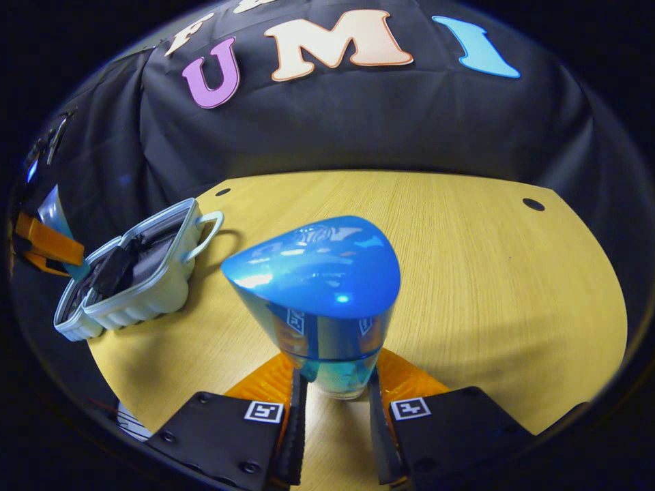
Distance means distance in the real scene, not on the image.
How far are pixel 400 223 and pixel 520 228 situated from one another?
219 mm

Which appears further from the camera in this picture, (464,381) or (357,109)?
(357,109)

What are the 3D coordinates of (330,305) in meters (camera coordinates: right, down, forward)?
(0.001, 0.017, 0.053)

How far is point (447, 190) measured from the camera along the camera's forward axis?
0.405 m

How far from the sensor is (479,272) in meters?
0.218

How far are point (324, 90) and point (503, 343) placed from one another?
658mm

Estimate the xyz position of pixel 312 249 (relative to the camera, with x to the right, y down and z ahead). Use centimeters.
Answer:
(-0.4, 0.1, 6.4)

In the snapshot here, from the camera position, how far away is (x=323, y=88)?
43.3cm

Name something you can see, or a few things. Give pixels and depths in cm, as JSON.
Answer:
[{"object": "bottle", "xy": [318, 294], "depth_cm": 5.4}]

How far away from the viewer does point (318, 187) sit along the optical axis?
1.695 feet

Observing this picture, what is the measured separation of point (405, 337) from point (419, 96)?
557mm

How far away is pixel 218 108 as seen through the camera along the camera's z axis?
1.769 feet

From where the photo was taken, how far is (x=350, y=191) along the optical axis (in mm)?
469

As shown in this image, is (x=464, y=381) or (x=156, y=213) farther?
(x=156, y=213)

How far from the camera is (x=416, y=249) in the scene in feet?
0.911

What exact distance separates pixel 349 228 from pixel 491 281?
233 millimetres

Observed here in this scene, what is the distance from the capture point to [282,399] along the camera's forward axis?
7.0 cm

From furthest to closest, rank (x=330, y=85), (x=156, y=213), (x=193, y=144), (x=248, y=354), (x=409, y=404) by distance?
(x=156, y=213) > (x=193, y=144) > (x=330, y=85) > (x=248, y=354) > (x=409, y=404)
